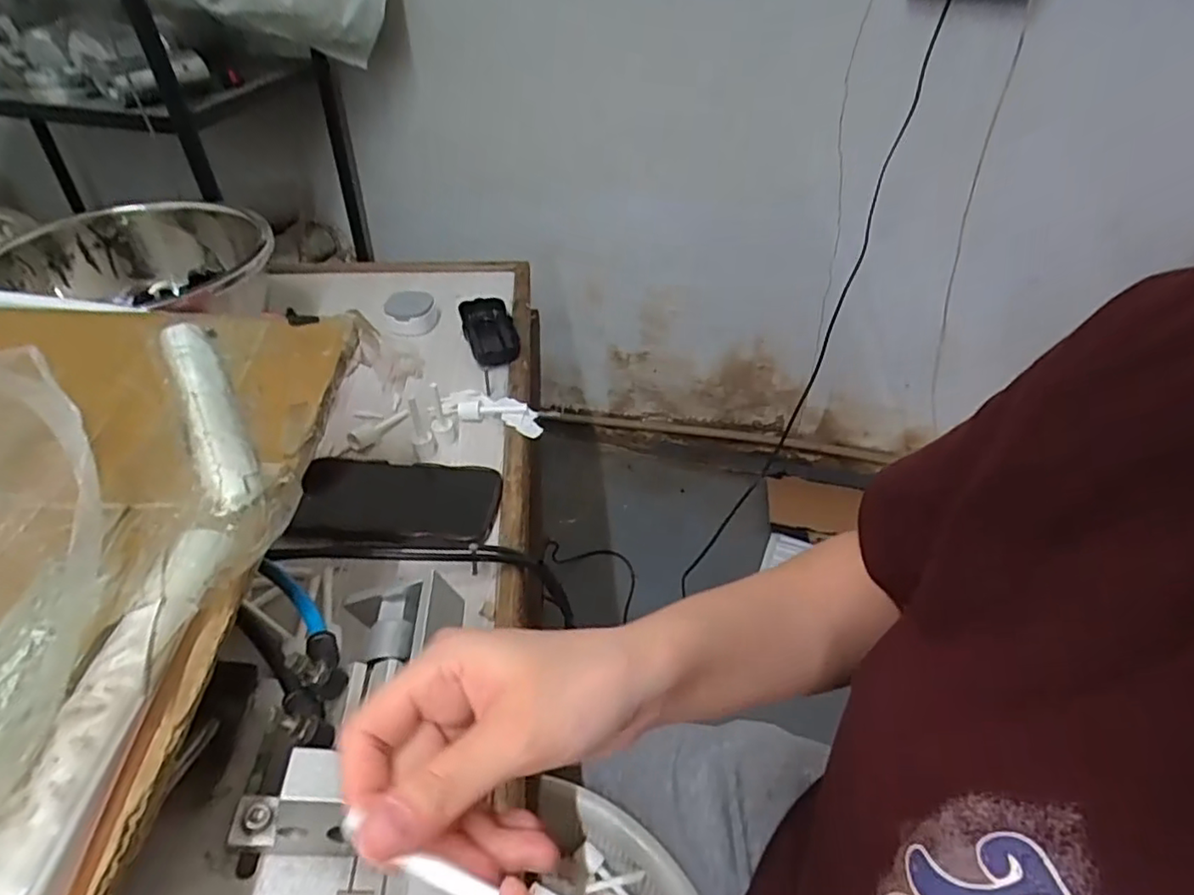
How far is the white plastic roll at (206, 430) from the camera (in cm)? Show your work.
Edges: (179, 322), (241, 510)
Actual size ≈ 11.3 cm
Size in the image = √((241 - 179)² + (510 - 322)²) = 198 px
Focal length ≈ 640 px
Depth = focal length · actual size / size in the image = 640 · 11.3 / 198 = 36.5 cm
